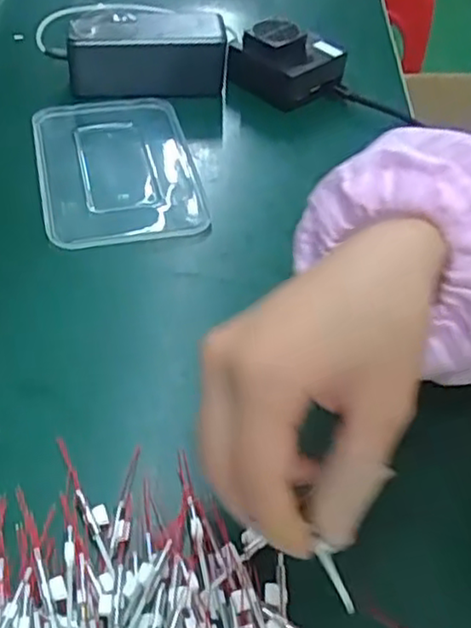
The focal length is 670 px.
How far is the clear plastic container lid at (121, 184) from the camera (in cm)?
50.7
